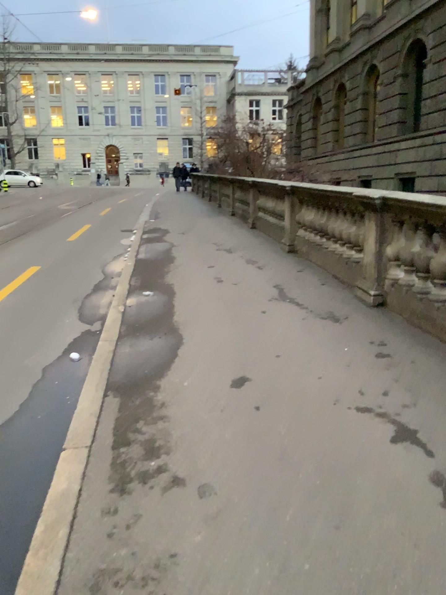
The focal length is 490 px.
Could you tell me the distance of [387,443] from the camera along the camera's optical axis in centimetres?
253

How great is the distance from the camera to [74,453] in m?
2.58

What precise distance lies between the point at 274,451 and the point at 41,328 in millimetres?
3076

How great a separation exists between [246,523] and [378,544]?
520 mm

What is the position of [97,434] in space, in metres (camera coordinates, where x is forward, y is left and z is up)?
(2.74, 0.69, -0.80)

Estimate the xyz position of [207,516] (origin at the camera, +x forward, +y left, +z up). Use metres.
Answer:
(2.07, 0.06, -0.95)

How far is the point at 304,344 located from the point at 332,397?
0.90 m

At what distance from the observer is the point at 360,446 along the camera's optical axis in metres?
2.52

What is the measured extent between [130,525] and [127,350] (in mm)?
2002

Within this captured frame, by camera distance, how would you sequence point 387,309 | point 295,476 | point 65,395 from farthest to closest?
point 387,309 > point 65,395 > point 295,476

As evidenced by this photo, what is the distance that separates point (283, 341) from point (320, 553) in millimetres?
2209

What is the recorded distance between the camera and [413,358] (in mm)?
3559

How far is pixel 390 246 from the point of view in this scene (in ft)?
14.9

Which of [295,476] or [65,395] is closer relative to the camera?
[295,476]

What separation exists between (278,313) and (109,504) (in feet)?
9.08

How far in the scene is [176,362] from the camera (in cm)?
369

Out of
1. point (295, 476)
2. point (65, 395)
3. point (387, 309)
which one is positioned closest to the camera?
point (295, 476)

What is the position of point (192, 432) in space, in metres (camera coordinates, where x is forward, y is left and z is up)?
(2.71, 0.16, -0.78)

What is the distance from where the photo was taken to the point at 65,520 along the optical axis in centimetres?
207

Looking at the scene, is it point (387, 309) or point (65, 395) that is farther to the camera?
point (387, 309)

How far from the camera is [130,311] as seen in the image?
4.99 metres

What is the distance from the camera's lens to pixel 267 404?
2992 millimetres
